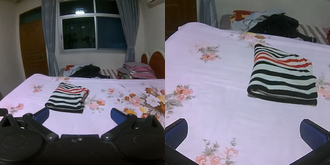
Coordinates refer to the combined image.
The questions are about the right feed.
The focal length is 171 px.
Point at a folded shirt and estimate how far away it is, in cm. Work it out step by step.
Location: (282, 76)
Edge pixels: (252, 70), (316, 81)
Size in pixels = √((316 − 252)² + (81 − 70)²) = 65 px
Physical size ≈ 21.8 cm
Distance = focal length × physical size ÷ size in pixels = 171 × 21.8 ÷ 65 = 57.4 cm
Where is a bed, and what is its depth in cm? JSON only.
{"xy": [203, 111], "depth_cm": 44.3}
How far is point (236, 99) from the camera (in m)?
0.491
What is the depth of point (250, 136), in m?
0.393
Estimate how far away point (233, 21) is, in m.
1.573
